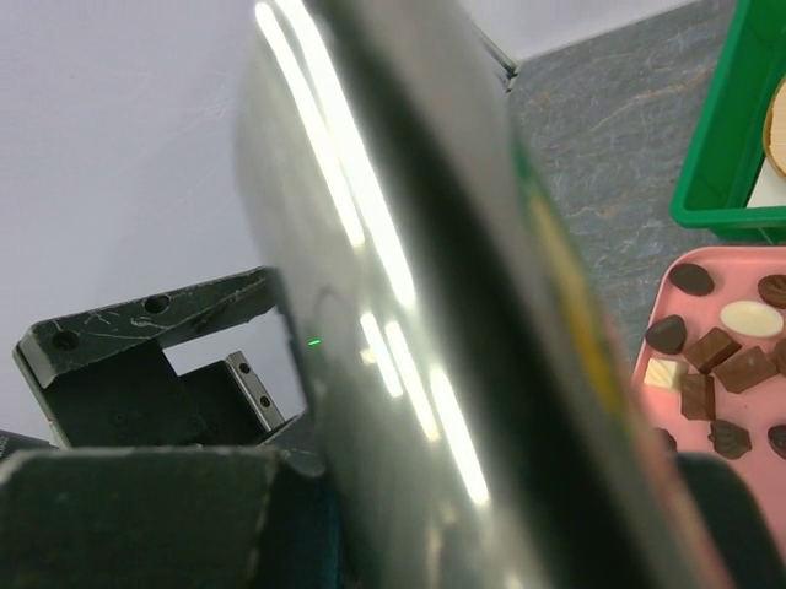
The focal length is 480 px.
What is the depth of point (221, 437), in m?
0.22
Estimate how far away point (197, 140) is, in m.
0.61
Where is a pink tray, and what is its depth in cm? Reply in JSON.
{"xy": [757, 410], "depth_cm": 34.5}
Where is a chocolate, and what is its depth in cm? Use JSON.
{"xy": [716, 346], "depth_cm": 37.0}
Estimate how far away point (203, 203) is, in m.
0.62
